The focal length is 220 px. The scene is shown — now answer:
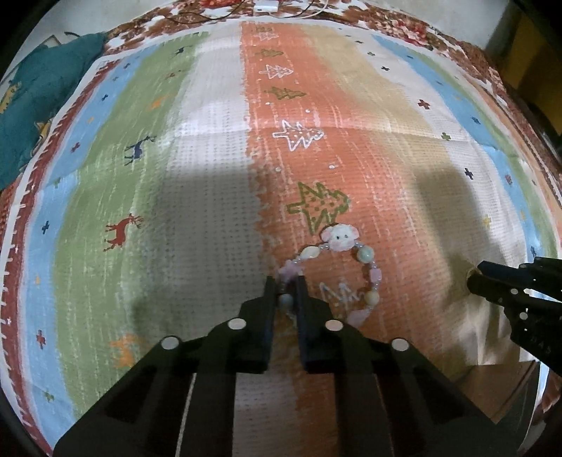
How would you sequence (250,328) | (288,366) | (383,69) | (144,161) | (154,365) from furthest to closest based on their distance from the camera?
(383,69) → (144,161) → (288,366) → (250,328) → (154,365)

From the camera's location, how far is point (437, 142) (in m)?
0.184

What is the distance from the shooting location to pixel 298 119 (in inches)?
6.79

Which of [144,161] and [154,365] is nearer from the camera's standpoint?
[154,365]

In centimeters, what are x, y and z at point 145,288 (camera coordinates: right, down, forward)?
(-8.6, 3.5, 11.0)

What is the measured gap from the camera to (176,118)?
0.167 m

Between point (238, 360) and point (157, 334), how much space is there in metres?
0.072

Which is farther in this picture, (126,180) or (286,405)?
(126,180)

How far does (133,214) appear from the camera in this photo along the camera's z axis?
5.04 inches

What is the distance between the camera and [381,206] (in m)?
0.145

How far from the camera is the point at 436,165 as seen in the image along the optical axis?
16.9 cm

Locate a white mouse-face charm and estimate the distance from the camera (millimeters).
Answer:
(340, 238), 132 millimeters

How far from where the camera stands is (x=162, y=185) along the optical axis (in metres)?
0.138

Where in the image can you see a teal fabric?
[39, 95]

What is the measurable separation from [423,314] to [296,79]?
0.261 meters

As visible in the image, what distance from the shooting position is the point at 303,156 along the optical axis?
0.512ft

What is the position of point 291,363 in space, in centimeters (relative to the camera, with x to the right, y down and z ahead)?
(0.4, 7.1, 10.2)

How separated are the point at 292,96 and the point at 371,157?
10.2cm

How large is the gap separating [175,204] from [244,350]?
0.356 ft
